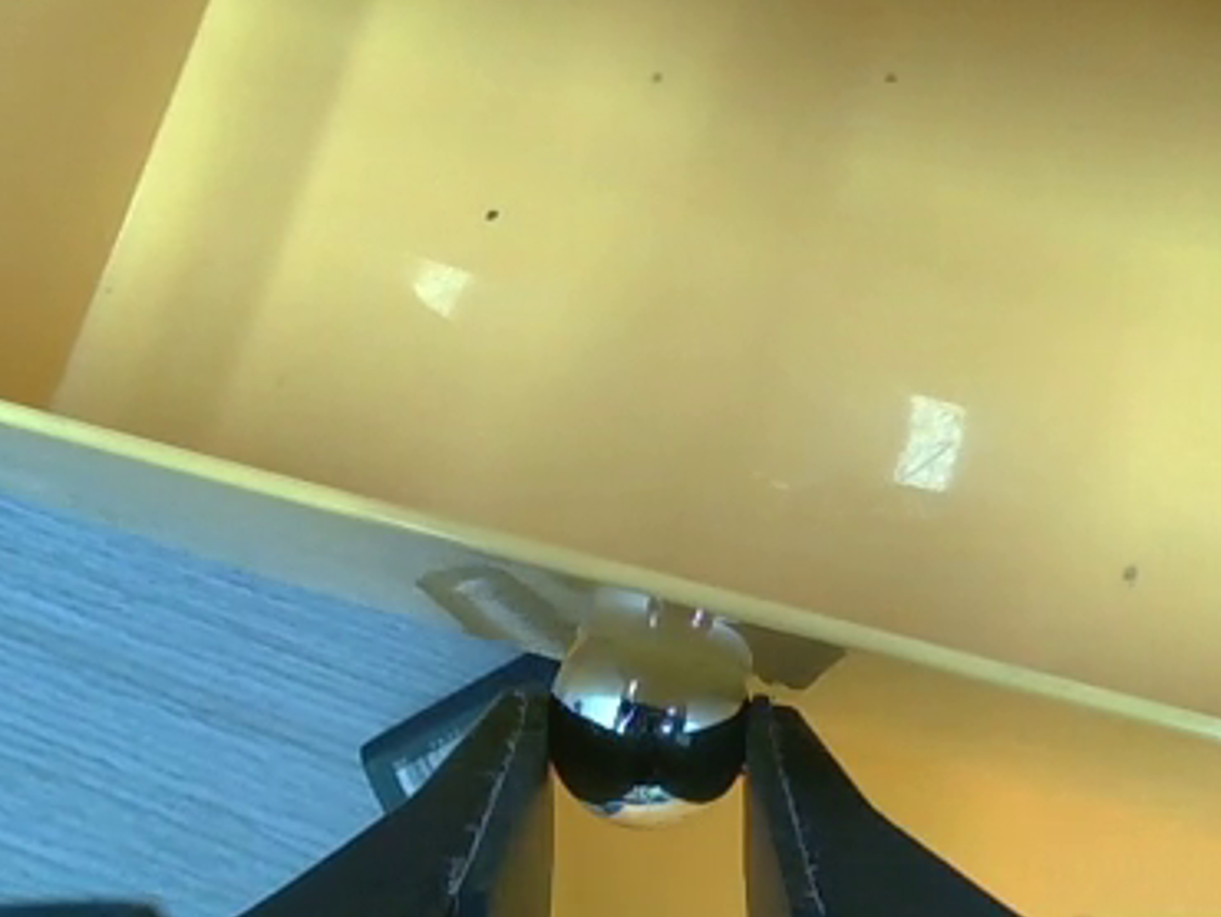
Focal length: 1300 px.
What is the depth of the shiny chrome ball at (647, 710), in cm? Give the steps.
Real span ≈ 2.0 cm
Edges: (556, 703), (740, 719)
Span in pixels = √((740 − 556)² + (719 − 703)²) = 185 px
Distance from the camera = focal length × real span ÷ span in pixels = 1300 × 2.0 ÷ 185 = 14.1 cm
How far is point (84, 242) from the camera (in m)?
0.19
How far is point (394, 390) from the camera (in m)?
0.20
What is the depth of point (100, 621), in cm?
29.0
